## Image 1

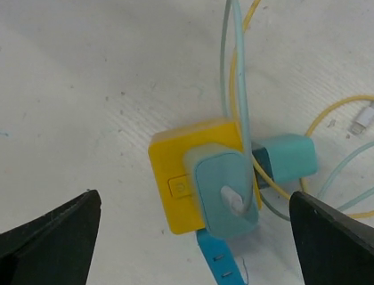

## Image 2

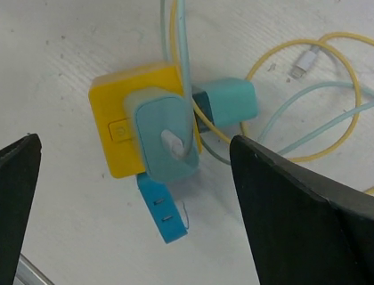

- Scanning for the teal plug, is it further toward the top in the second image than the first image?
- yes
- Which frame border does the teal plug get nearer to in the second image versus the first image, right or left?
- left
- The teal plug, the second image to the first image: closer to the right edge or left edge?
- right edge
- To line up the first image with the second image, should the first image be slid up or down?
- up
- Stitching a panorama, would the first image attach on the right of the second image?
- no
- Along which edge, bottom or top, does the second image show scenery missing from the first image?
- bottom
